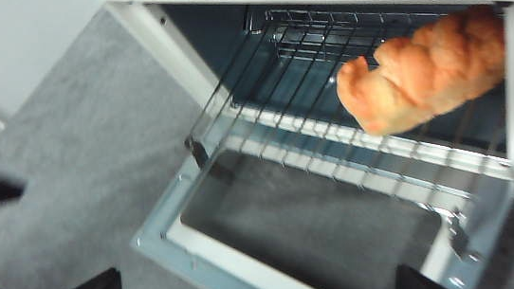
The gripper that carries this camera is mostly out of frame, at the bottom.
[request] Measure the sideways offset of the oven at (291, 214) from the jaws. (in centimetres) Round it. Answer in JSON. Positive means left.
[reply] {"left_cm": -3}
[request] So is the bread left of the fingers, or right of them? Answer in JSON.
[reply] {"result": "right"}
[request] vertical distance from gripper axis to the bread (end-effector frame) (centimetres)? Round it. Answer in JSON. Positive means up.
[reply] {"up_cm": 4}
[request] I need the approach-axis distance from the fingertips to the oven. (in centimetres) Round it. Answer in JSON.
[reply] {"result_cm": 26}
